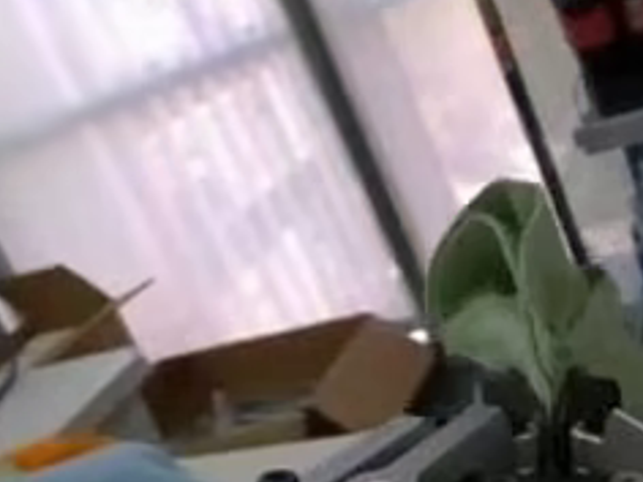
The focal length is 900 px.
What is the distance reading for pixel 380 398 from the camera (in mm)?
1998

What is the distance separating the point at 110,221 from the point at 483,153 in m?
1.088

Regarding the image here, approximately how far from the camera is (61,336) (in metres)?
2.363

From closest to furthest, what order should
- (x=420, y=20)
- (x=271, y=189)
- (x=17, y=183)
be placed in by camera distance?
(x=420, y=20) < (x=271, y=189) < (x=17, y=183)

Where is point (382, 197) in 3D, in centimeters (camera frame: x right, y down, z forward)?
(14.7, -10.1, 209.1)

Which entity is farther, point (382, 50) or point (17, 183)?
point (17, 183)

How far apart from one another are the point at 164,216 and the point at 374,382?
0.769 m

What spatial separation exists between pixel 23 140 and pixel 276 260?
0.752 meters

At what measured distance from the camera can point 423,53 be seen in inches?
74.64

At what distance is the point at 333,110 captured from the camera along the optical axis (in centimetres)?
202.9

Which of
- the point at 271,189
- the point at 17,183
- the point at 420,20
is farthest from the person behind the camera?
the point at 17,183

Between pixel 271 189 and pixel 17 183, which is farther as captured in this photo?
pixel 17 183

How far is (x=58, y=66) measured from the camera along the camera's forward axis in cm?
236.6

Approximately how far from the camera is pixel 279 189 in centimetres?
225.3

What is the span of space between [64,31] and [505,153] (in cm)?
113.7

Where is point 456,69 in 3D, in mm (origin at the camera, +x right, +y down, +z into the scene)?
(286, -362, 1868)

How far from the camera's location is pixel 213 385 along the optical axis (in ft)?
8.040

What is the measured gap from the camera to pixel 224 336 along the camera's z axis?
254.9 centimetres

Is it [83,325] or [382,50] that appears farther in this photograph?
[83,325]

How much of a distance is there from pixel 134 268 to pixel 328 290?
1.859 feet

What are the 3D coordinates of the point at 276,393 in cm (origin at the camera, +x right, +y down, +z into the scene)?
(-10.2, 38.4, 238.2)

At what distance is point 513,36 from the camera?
1.666 meters

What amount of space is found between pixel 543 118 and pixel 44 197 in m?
1.479
